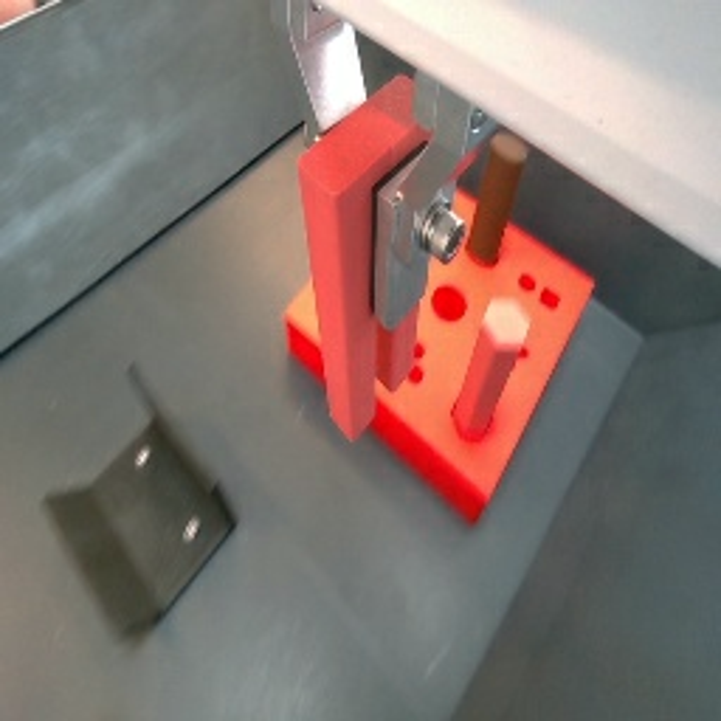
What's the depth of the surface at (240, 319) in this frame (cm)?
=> ~49.3 cm
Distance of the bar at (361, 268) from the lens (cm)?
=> ~13.4 cm
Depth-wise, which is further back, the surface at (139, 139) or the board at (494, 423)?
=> The surface at (139, 139)
